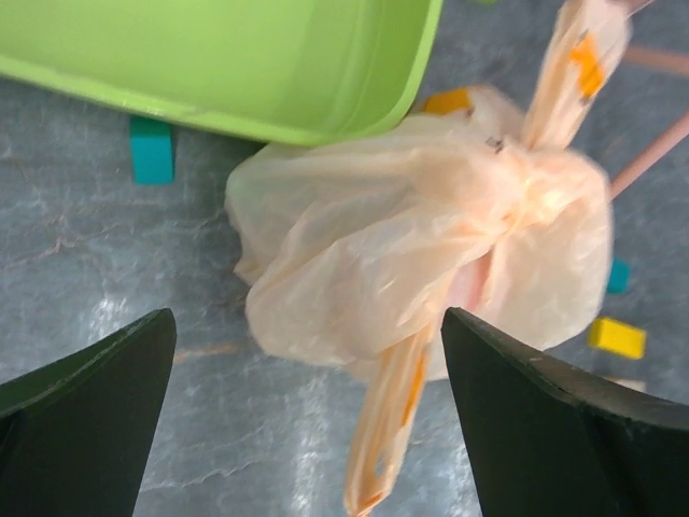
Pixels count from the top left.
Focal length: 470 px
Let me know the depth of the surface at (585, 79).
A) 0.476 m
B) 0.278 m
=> B) 0.278 m
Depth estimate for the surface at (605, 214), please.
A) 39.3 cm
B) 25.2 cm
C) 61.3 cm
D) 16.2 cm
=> B) 25.2 cm
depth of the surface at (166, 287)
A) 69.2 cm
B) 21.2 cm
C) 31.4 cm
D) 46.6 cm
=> C) 31.4 cm
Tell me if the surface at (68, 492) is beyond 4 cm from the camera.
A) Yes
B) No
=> A) Yes
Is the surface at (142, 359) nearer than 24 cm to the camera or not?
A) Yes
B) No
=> A) Yes
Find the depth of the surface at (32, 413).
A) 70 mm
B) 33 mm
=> A) 70 mm
